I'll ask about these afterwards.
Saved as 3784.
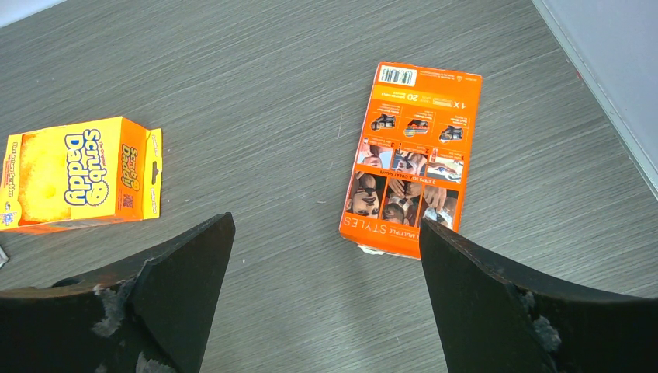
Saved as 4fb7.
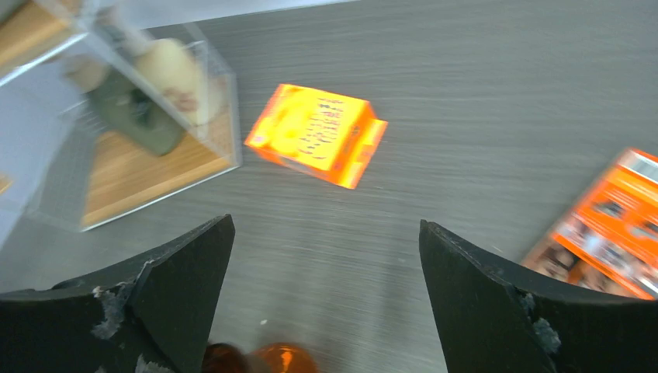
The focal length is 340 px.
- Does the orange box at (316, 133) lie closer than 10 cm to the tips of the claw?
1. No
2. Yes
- 1
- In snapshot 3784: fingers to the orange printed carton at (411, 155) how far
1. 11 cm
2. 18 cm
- 2
